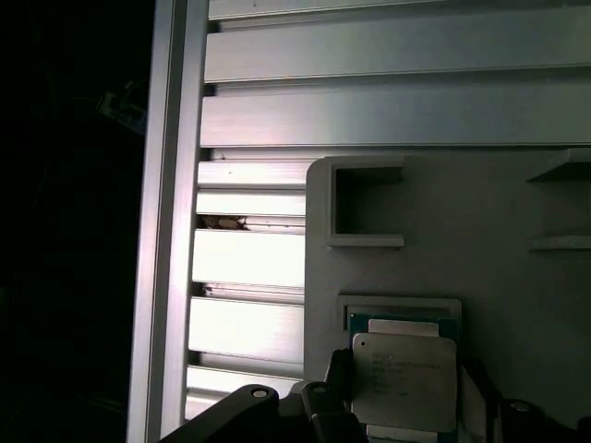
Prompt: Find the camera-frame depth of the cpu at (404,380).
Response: 135mm

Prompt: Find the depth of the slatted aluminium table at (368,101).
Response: 188mm

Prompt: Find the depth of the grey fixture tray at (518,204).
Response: 159mm

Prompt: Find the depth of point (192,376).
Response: 203mm

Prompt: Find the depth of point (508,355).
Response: 155mm

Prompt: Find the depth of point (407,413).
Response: 132mm

